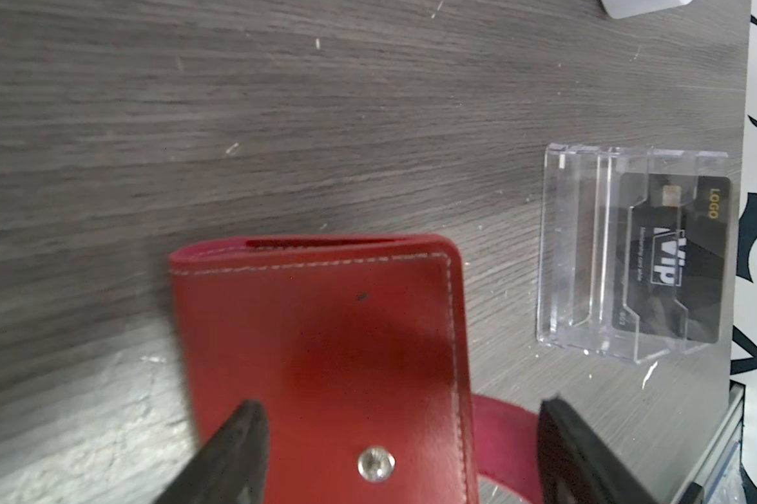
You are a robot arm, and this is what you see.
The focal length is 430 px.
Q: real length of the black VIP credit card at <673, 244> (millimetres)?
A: ~81 millimetres
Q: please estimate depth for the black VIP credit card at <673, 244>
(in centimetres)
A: ~23.1 centimetres
